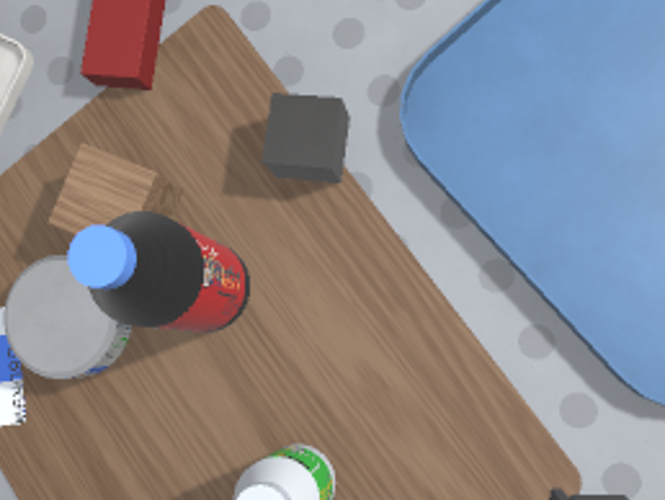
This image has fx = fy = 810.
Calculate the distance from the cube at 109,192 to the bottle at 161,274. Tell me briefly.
It comes to 5.1 inches.
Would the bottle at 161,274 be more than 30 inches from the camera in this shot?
No.
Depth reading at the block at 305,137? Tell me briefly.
20.3 inches from the camera.
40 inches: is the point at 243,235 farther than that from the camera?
No.
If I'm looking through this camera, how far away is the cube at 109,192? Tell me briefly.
Looks like 20.3 inches.
